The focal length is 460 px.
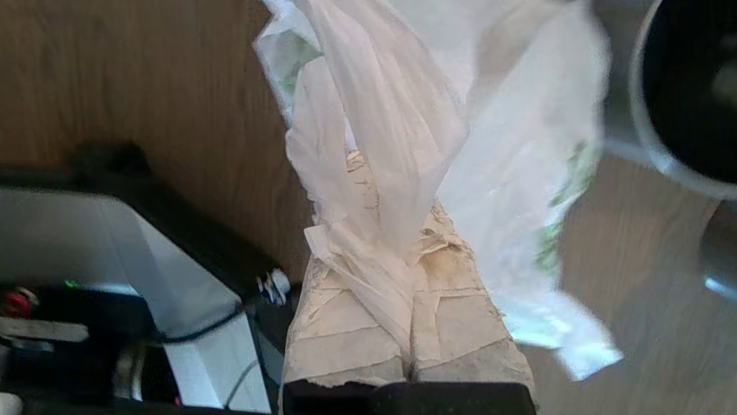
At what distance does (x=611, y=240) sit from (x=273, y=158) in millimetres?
514

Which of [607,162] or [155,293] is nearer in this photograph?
[155,293]

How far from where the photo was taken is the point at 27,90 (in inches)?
24.46

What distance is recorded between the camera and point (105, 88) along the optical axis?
623 mm

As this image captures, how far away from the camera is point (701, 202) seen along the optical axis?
69.0 cm

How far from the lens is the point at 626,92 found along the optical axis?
1.144 ft

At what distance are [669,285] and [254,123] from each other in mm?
668

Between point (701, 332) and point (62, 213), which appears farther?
point (701, 332)

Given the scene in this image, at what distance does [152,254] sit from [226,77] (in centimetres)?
29.8

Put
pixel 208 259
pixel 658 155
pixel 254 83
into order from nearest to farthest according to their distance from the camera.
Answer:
pixel 658 155, pixel 208 259, pixel 254 83

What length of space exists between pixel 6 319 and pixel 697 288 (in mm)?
914

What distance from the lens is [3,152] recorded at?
2.131 ft

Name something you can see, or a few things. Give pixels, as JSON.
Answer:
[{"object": "trash bag", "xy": [452, 147]}, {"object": "steel bin", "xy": [712, 61]}]

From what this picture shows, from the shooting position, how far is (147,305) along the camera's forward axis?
452 mm

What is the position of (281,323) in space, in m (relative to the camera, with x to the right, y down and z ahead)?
(-0.097, 0.127, 0.505)

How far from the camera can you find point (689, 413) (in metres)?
0.792

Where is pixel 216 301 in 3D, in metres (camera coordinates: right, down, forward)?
(-0.154, 0.095, 0.458)

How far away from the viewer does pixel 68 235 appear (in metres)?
0.416
